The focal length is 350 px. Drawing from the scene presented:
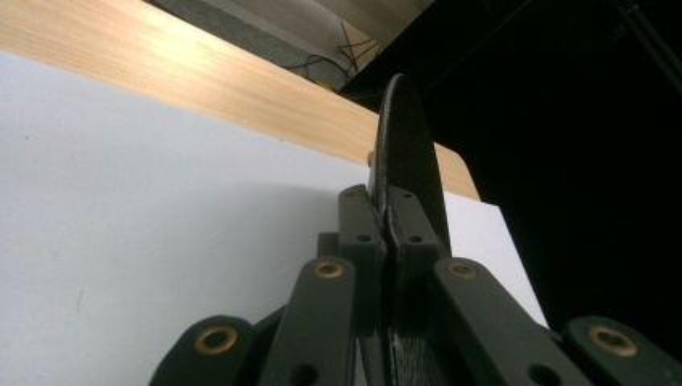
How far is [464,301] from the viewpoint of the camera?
0.206 ft

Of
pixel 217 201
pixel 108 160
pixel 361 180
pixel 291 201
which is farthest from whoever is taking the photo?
pixel 361 180

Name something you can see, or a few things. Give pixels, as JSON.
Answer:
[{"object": "plate", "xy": [406, 153]}]

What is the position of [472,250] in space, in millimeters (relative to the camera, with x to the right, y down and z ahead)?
(151, 66, 403)

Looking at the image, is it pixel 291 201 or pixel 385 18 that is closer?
pixel 291 201

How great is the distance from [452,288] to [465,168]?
0.538 m

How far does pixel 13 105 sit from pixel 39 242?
0.194 ft

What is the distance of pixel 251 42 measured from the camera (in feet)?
4.791

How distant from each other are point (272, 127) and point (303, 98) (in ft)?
0.210

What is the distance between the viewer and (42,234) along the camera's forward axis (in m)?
0.130

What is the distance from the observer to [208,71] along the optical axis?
25.7 cm

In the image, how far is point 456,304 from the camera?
6.2cm

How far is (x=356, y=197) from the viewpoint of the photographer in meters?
0.121

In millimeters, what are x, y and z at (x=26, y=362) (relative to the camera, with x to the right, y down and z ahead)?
(-102, 55, 113)

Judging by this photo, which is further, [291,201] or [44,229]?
[291,201]

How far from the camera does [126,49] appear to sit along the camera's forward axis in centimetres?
21.6

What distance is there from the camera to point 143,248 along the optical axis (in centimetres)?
15.3

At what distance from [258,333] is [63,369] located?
0.106 m
